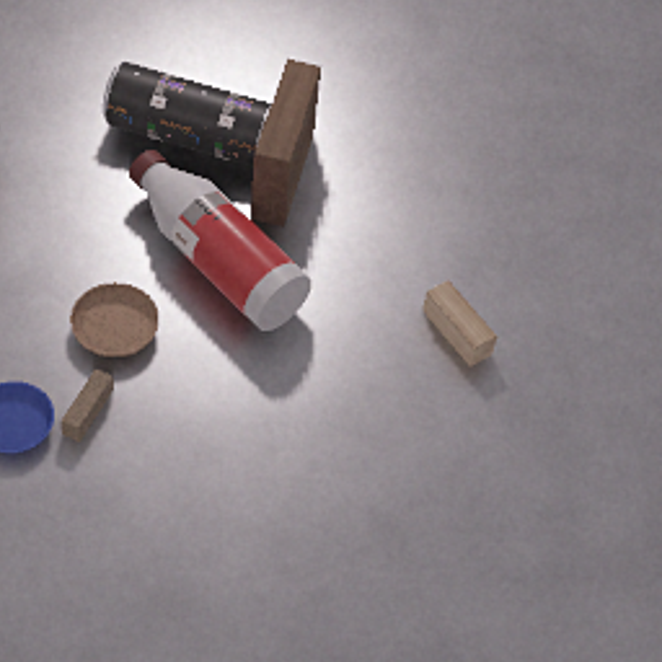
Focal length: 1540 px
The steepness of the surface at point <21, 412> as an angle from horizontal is 1°.
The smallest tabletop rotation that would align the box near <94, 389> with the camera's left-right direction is 65°.
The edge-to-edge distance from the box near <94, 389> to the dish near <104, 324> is 1.7 cm.
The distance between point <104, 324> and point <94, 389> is 7.0 cm.
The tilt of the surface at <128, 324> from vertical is 90°.
